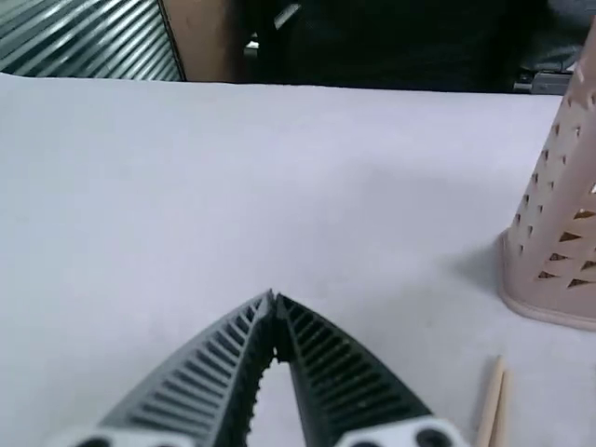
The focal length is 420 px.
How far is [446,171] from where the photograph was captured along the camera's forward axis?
35.1 cm

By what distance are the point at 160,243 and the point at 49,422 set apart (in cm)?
13.6

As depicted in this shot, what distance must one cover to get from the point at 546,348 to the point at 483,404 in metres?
0.051

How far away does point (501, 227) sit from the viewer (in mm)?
303

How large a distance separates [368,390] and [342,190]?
0.266 m

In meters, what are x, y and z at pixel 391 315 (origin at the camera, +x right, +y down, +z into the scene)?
(0.059, 0.054, 0.262)

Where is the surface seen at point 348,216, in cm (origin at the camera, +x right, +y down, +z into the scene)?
(4.0, -0.9, 32.6)

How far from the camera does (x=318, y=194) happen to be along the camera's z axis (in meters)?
0.347

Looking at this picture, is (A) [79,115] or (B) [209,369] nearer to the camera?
(B) [209,369]

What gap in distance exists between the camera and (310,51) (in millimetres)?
754

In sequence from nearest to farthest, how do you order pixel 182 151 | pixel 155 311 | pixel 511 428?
pixel 511 428
pixel 155 311
pixel 182 151

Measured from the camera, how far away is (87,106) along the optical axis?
49.5 cm

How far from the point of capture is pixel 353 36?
28.15 inches

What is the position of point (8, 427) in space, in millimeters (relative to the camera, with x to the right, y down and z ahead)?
(-163, 113, 236)

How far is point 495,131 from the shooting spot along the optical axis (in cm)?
38.2

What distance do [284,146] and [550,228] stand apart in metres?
0.243

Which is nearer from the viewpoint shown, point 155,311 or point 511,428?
point 511,428

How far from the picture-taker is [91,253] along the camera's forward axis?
0.326m

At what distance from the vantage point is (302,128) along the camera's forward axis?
1.368ft

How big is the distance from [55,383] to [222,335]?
202mm

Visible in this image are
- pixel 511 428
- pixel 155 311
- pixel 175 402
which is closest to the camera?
pixel 175 402

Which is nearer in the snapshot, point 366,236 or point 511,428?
point 511,428

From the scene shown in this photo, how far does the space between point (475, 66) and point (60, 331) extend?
0.727 meters
